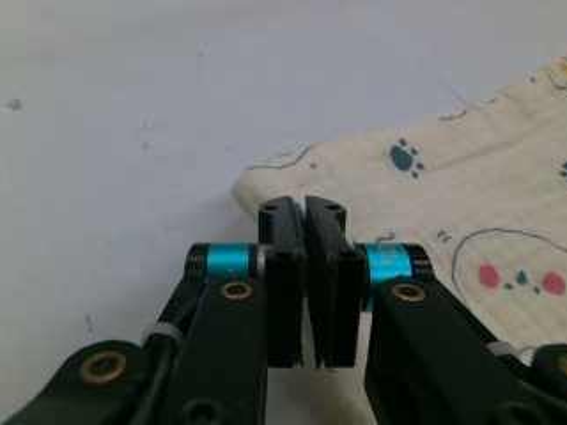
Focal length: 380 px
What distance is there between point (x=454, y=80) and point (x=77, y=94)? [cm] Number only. 18.7
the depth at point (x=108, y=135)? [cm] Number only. 15.0
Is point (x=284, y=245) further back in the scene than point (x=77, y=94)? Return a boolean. False
